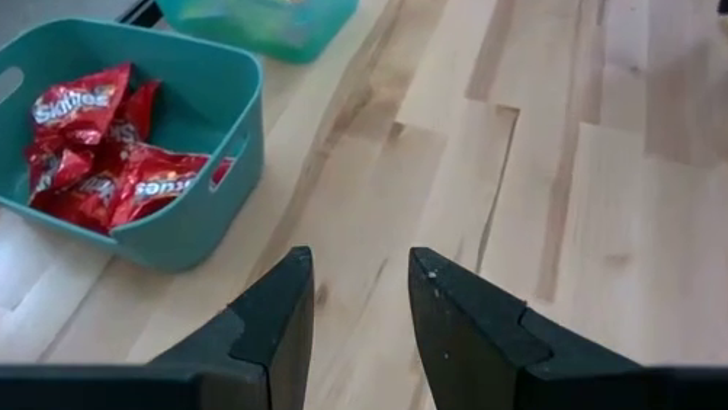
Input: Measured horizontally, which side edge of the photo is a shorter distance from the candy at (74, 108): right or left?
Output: left
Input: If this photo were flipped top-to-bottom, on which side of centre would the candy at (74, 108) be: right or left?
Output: left
